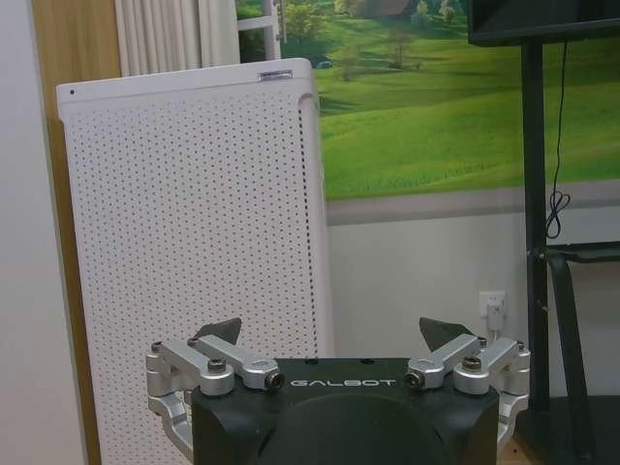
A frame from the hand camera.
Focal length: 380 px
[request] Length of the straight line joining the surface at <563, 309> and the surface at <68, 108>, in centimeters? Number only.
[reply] 129
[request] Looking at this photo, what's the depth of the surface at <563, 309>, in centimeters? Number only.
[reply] 99
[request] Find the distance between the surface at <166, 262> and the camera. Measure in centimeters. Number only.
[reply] 84
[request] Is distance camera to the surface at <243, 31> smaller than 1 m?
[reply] No.
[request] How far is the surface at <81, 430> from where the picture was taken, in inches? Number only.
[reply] 36
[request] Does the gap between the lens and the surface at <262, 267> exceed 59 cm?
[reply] Yes.
